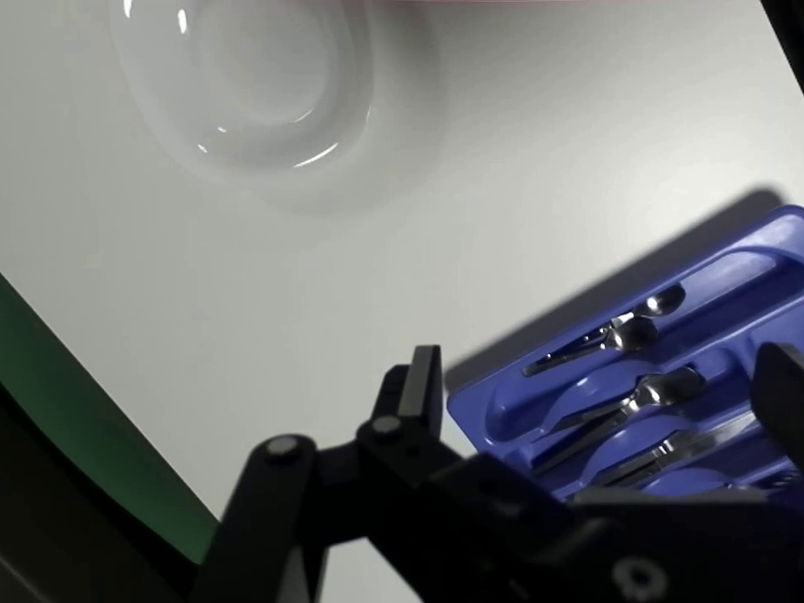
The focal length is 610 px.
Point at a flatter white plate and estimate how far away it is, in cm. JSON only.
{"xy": [244, 68], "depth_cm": 50.6}
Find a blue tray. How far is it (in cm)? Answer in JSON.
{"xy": [770, 294], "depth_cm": 48.1}
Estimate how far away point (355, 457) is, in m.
0.113
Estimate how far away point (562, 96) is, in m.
0.476
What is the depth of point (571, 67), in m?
0.468
